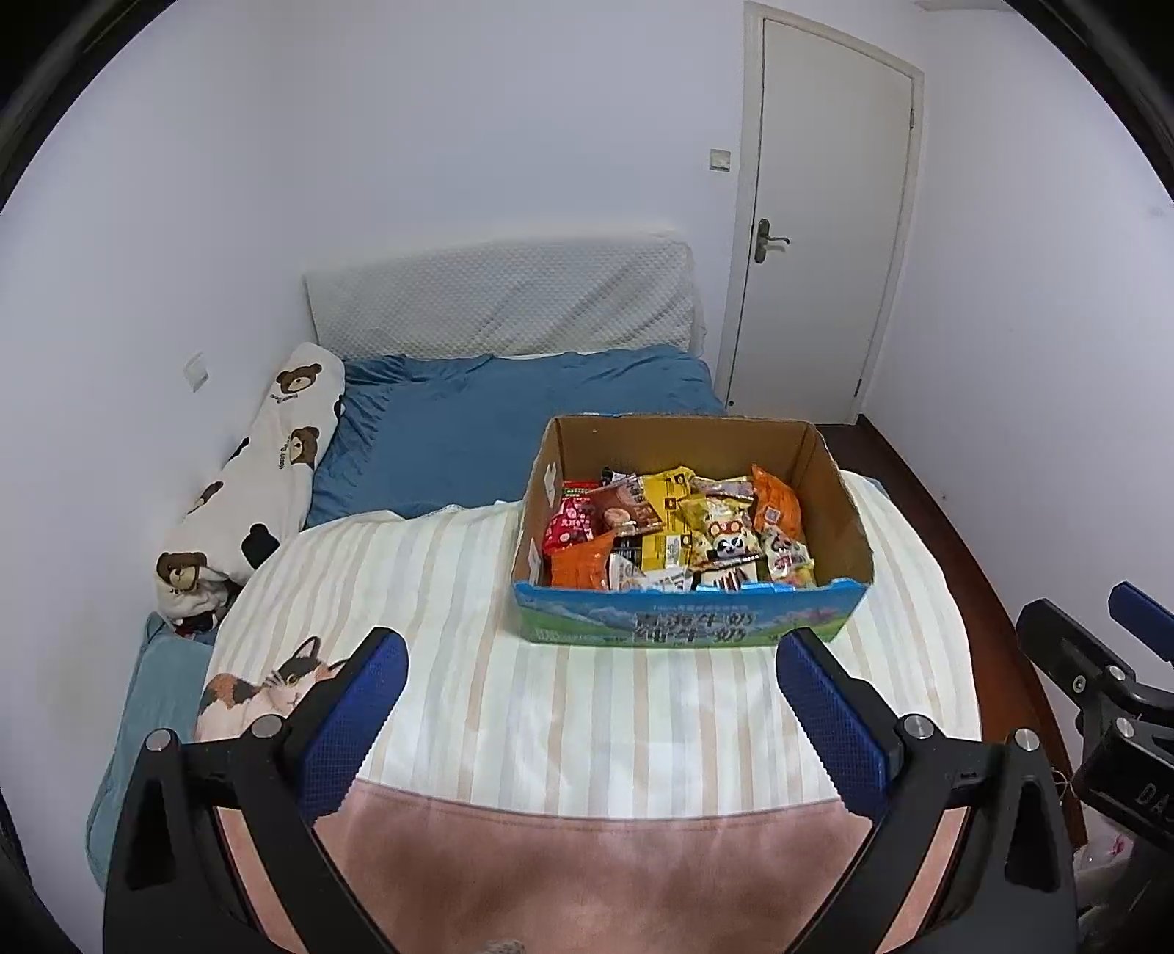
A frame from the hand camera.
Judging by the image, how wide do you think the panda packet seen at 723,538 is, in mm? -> Approximately 66 millimetres.
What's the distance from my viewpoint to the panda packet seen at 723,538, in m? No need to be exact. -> Depth: 0.46 metres.
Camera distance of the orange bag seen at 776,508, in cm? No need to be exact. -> I'd estimate 50 centimetres.
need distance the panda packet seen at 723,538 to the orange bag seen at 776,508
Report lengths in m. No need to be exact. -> Close to 0.10 metres.
